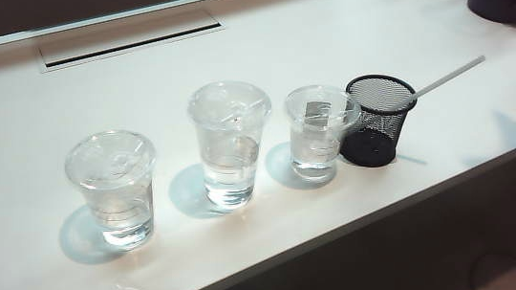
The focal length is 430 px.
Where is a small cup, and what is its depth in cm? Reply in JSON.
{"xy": [109, 167], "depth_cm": 46.0}
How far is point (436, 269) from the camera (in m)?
1.330
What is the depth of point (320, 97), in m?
0.573
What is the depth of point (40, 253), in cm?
53.0
